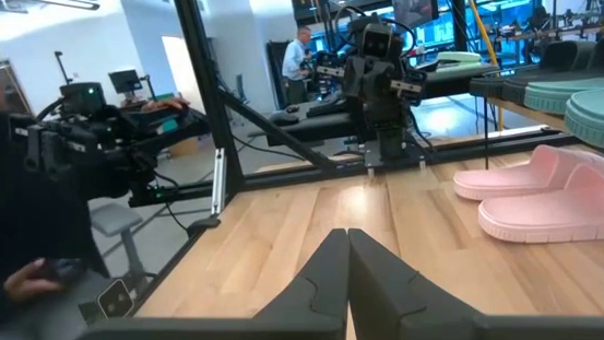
Input: How much distance separates the camera from point (602, 165)? Use a full sentence.
Output: Along the camera's viewing axis, point (602, 165) is 41.1 cm out.
Input: What is the distance between the camera and point (66, 58)? Use a full sentence.
Output: Point (66, 58) appears at a camera distance of 445.4 cm.
Input: need distance point (282, 268) to point (66, 58)
Use a full sentence.
Output: Going straight from point (282, 268) to point (66, 58) covers 511.5 cm.
Input: Point (282, 268) and point (34, 57): which of them is farther from the lens? Use a full sentence.
Output: As for point (282, 268) and point (34, 57), the farther away is point (34, 57).
Input: Tell me whether point (104, 36) is closer to the camera than point (412, 264).
Output: no
Input: Let me know the depth of point (217, 198). Use a full sentence.
Output: The camera sees point (217, 198) at a depth of 73.7 cm.
Input: what's the real distance point (217, 198) to point (34, 57)
Use a full sentence.
Output: The estimated distance from point (34, 57) to point (217, 198) is 495.3 cm.
